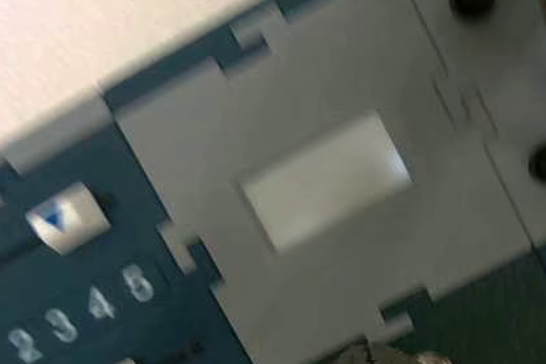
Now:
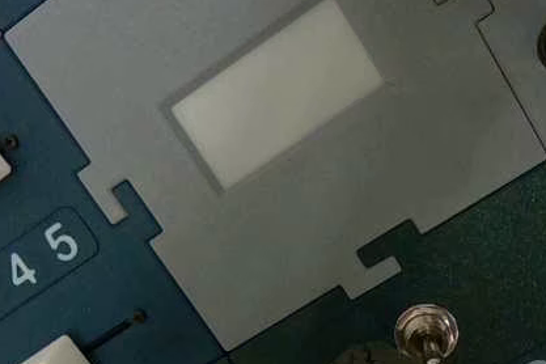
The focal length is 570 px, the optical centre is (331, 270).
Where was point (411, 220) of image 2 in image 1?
[424, 285]
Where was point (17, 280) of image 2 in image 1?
[98, 313]
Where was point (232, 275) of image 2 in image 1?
[277, 321]
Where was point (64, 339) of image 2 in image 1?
[129, 361]
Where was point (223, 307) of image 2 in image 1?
[266, 346]
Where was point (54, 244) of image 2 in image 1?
[131, 284]
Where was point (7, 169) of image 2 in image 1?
[106, 222]
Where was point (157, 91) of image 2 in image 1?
[232, 169]
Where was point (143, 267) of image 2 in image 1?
[203, 309]
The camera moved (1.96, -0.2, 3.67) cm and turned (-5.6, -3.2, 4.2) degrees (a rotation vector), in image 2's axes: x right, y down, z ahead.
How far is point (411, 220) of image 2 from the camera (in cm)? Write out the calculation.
Same point in image 1: (424, 285)
Lens distortion: small
With the camera's turn undone = (424, 285) rotated by (5.6, 3.2, -4.2) degrees = (456, 221)
Shift in x = 456 - 411 = 45 px
Pixels from centre = 456 - 331 = 125 px
Depth = (focal length · move right - pixels from centre · move ahead) / shift = (570 · 1.96 - 125 · 3.67) / 45 = (1117.2 - 458.75) / 45 = 658.45 / 45 = 14.6 cm
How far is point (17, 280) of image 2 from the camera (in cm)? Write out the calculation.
Same point in image 1: (98, 313)
Lens distortion: small
With the camera's turn undone = (98, 313) rotated by (5.6, 3.2, -4.2) degrees = (137, 272)
Shift in x = 137 - 17 = 120 px
Pixels from centre = 137 - 331 = -194 px
Depth = (focal length · move right - pixels from centre · move ahead) / shift = (570 · 1.96 - (-194) · 3.67) / 120 = (1117.2 - (-711.98)) / 120 = 1829.18 / 120 = 15.2 cm
